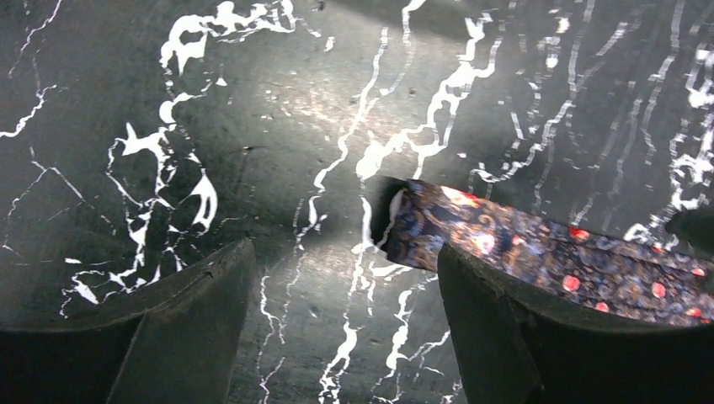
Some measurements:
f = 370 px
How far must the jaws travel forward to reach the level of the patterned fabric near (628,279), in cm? 4.1 cm
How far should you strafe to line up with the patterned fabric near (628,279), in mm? right 201 mm
